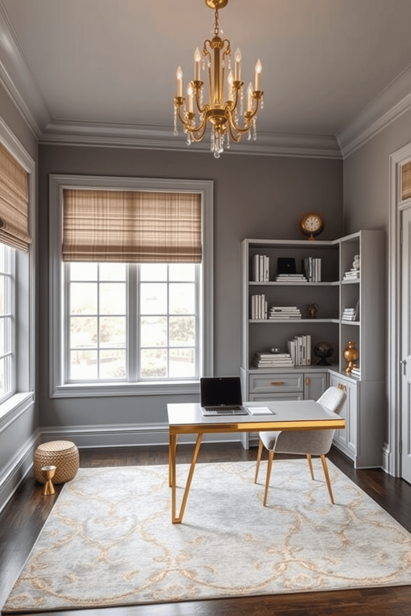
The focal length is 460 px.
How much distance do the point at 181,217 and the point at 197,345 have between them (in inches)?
53.8

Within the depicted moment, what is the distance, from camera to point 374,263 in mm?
4062

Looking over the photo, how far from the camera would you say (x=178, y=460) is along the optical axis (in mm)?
4219

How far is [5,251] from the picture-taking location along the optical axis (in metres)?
3.86

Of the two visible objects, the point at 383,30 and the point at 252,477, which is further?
the point at 252,477

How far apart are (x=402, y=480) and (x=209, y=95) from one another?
10.8 ft

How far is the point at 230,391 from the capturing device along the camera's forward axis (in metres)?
3.28

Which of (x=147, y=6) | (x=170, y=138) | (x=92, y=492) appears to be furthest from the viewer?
(x=170, y=138)

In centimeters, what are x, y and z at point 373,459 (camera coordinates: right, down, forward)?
(148, 134, 402)

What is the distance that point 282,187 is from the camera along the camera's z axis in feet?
16.1

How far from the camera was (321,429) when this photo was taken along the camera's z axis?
2.95 m

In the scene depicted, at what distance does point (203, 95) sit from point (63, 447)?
319 cm

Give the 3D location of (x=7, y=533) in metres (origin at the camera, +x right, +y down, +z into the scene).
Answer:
(-1.25, 1.42, 2.87)

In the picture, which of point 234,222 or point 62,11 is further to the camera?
point 234,222

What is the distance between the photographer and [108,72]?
351 centimetres

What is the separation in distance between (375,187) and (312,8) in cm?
193

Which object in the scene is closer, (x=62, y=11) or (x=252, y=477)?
(x=62, y=11)

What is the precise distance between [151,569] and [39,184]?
3.62 meters

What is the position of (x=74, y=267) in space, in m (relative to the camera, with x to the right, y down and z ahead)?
(-1.34, -0.42, 4.68)

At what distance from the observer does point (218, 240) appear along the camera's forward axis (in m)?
4.81

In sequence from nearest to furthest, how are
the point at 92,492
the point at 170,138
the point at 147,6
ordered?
the point at 147,6 < the point at 92,492 < the point at 170,138

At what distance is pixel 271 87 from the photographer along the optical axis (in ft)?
12.3

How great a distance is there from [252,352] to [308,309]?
759 millimetres
